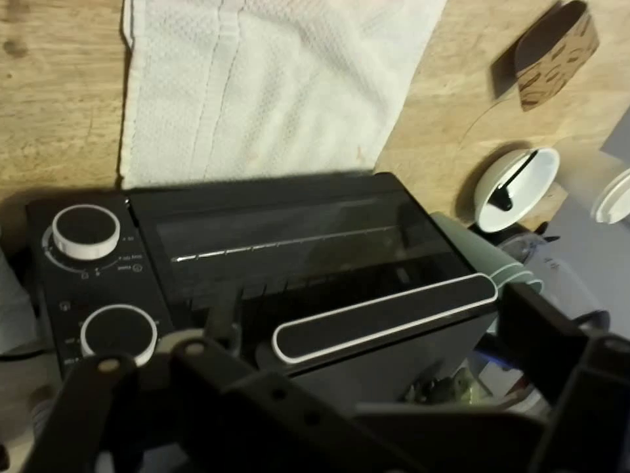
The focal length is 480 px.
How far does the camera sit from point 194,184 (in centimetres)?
42.4

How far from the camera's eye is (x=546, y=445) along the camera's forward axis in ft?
0.254

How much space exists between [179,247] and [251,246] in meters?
0.061

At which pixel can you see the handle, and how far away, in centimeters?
(386,318), 36.7 centimeters

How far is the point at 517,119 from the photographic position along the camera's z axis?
0.627m

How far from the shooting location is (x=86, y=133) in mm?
345

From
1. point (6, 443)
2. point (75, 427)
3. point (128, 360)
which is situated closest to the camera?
point (75, 427)

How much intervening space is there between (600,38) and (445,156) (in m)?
0.229

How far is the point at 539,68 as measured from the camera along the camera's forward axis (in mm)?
523

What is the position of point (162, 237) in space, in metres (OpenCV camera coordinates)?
(-0.118, 0.001, 0.365)

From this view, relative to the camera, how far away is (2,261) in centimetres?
34.4

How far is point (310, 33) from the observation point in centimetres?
38.5

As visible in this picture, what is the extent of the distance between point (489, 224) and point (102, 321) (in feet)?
1.877

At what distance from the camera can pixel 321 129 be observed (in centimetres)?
45.9

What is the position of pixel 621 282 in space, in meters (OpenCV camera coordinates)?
(0.753, 0.115, 1.247)

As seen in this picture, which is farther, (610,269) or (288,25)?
(610,269)

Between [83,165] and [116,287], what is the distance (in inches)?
4.27

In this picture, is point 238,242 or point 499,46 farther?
point 499,46
